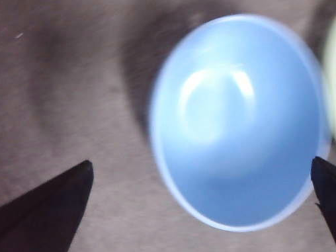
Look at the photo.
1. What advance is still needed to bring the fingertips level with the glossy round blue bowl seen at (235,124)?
Roughly 11.5 centimeters.
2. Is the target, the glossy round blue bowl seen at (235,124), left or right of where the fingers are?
That's right.
